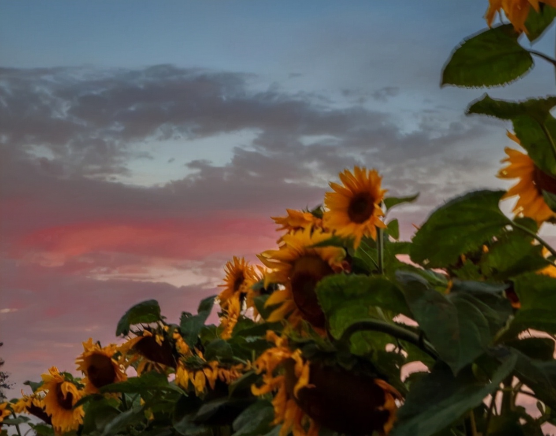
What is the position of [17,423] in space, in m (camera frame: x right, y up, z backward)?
(-1.34, -1.06, -3.37)

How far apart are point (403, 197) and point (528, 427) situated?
0.47 m

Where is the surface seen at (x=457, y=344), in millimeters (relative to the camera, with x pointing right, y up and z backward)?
(200, -141, -728)

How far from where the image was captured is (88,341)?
2477 mm

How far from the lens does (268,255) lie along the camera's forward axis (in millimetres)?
1206

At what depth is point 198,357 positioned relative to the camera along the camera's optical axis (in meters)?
1.78

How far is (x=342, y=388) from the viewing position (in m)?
0.86

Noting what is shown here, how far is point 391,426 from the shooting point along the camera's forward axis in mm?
829

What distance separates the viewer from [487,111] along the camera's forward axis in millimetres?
896

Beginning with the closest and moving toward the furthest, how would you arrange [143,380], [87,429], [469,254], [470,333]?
[470,333] → [469,254] → [143,380] → [87,429]

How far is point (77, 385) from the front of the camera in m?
2.87

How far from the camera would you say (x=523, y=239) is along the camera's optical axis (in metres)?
1.01

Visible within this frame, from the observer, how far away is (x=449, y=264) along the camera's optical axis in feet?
3.22

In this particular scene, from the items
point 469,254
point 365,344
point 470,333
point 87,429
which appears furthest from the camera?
point 87,429

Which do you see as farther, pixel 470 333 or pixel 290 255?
pixel 290 255

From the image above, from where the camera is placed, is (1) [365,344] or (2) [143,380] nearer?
(1) [365,344]

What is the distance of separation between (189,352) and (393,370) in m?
1.02

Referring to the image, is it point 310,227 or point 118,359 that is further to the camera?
point 118,359

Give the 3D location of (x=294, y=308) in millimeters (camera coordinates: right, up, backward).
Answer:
(29, -156, -1120)

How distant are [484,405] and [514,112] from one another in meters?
0.47

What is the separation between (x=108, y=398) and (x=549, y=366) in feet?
5.86

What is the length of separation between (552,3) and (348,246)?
0.53 m

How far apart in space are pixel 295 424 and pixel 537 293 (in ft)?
1.20
